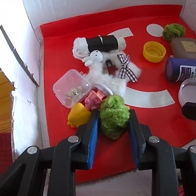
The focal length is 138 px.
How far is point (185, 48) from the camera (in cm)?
16.4
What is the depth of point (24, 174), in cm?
4.5
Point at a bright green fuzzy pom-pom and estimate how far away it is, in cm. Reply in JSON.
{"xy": [114, 117], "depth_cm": 10.3}
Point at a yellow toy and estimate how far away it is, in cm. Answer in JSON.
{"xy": [78, 117], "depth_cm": 11.5}
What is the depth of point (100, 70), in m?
0.147
